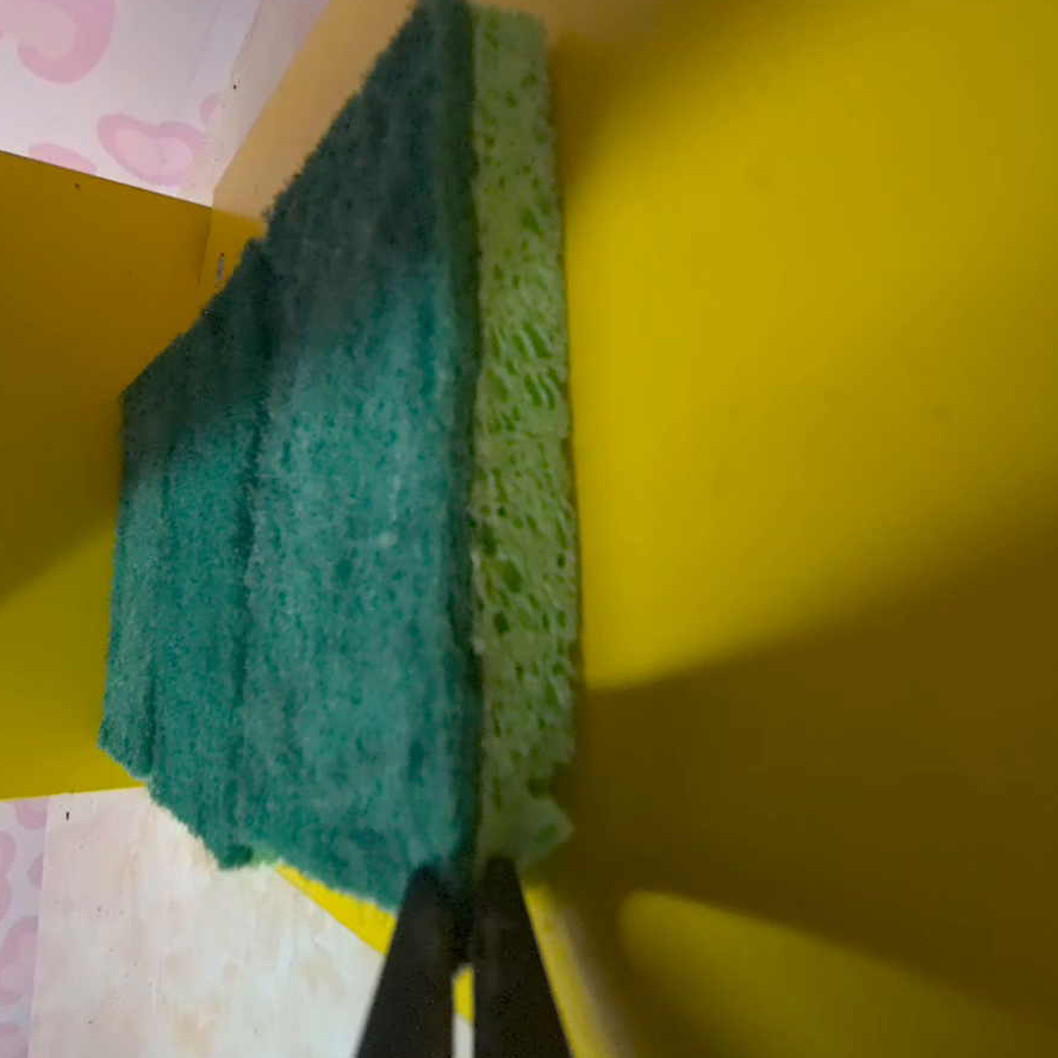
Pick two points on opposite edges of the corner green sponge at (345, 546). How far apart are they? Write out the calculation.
True size ≈ 11.5 cm
Edge pixels: (329, 884), (369, 76)
Apparent size = √((369 - 329)² + (884 - 76)²) = 809 px
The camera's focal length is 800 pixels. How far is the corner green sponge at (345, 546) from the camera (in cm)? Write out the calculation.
Depth = focal length × true size / apparent size = 800 × 11.5 / 809 = 11.4 cm
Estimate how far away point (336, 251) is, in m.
0.133
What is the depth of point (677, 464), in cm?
8.9
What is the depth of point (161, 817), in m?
0.321
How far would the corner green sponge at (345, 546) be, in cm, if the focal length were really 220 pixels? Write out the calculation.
Depth = focal length × true size / apparent size = 220 × 11.5 / 809 = 3.1 cm
